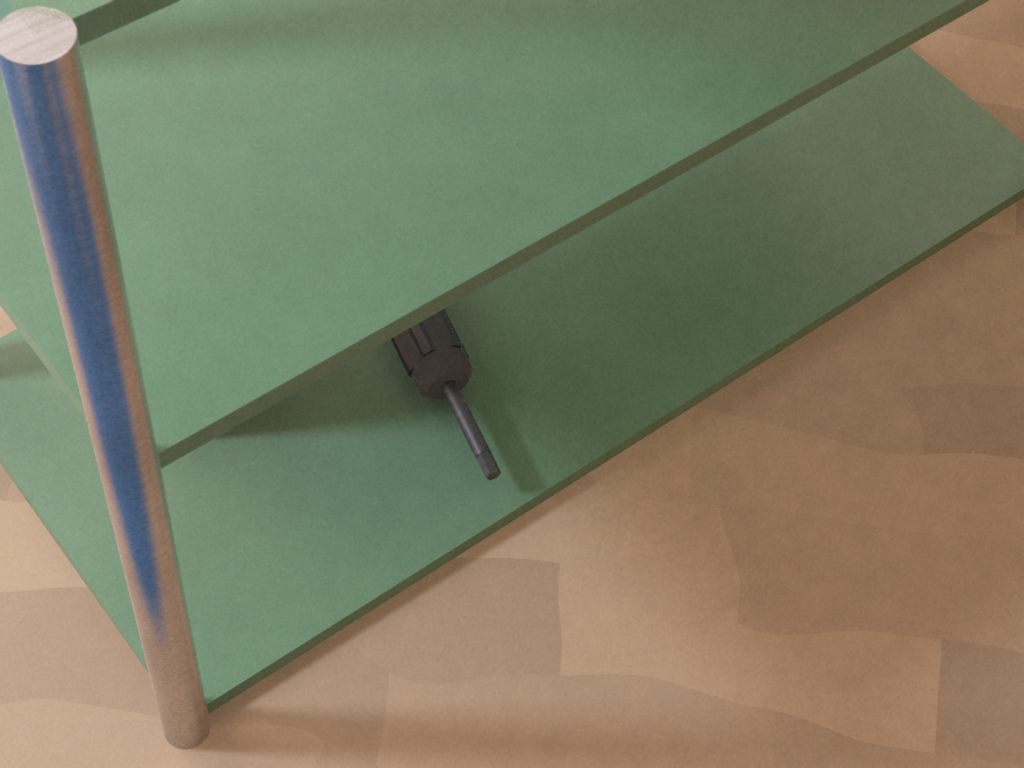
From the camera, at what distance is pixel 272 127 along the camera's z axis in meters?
0.575

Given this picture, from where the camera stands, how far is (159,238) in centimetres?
54.6

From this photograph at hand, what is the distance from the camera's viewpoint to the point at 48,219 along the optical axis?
15.71 inches

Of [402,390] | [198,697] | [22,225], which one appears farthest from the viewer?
[402,390]

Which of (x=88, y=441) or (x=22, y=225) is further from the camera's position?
(x=88, y=441)

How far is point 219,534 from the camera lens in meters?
0.676

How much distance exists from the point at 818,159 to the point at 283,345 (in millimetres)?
358

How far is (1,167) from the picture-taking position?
558mm

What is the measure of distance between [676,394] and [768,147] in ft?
0.479

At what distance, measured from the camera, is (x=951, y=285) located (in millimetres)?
777

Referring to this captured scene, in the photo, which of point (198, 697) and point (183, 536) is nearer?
point (198, 697)

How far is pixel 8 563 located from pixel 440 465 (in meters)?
0.168

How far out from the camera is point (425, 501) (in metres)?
0.690

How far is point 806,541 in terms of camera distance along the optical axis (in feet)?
2.292

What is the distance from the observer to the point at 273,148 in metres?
0.569

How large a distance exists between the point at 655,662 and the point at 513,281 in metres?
0.180

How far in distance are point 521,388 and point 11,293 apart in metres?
0.247

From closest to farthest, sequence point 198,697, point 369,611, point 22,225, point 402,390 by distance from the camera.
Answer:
1. point 22,225
2. point 198,697
3. point 369,611
4. point 402,390

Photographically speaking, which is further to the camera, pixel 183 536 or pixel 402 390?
pixel 402 390

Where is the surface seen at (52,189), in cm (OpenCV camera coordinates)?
(-10.0, -4.2, 38.9)

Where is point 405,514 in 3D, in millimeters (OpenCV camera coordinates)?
(-41, 50, 686)

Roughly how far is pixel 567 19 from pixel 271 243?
0.456 feet

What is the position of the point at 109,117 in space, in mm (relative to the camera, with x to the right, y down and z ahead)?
(-129, -85, 573)
